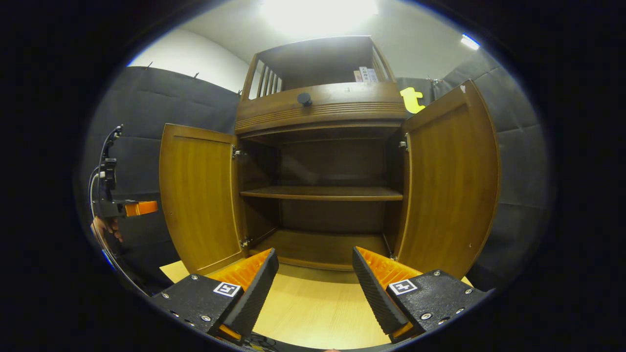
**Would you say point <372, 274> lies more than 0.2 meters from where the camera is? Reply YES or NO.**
NO

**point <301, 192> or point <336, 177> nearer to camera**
Point <301, 192> sits closer.

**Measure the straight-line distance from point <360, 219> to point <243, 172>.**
Straight line: 0.605 meters.

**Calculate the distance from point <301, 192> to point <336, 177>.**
That's roughly 0.307 meters.

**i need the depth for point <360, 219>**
Point <360, 219> sits about 0.764 meters away.

